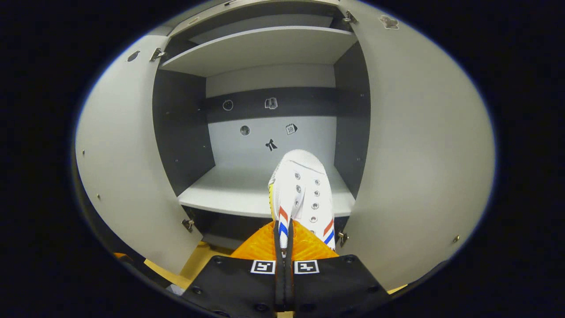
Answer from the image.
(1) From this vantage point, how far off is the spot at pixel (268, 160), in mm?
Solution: 535 mm from the camera.
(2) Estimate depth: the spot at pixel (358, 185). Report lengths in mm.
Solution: The spot at pixel (358, 185) sits about 271 mm away.
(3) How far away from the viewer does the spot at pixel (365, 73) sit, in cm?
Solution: Maybe 17.5 cm.
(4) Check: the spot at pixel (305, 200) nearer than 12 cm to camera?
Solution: no
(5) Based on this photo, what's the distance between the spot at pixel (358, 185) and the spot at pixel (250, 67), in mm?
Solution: 540 mm
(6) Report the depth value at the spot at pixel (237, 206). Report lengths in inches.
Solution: It's about 11.9 in away.
